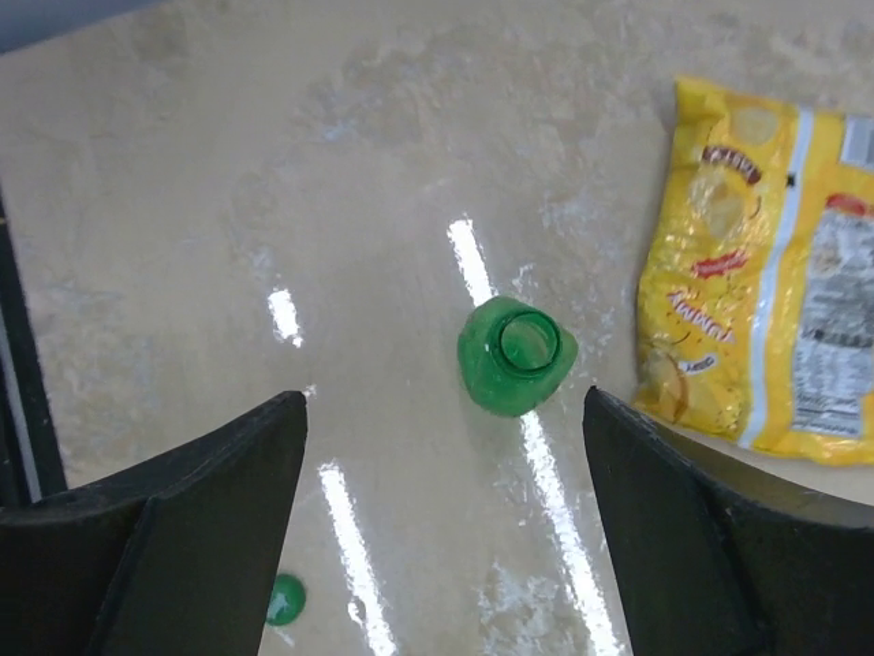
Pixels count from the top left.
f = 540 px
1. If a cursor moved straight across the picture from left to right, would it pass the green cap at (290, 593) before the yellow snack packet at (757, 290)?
Yes
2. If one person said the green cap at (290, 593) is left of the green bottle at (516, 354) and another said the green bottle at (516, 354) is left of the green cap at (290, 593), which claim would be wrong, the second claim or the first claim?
The second claim
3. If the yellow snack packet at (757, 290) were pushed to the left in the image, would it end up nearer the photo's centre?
Yes
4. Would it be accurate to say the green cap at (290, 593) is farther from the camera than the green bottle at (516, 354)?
Yes
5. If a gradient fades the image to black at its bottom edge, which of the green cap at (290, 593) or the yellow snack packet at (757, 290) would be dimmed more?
The green cap
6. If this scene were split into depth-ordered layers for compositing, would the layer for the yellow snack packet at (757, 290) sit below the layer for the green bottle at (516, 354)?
Yes
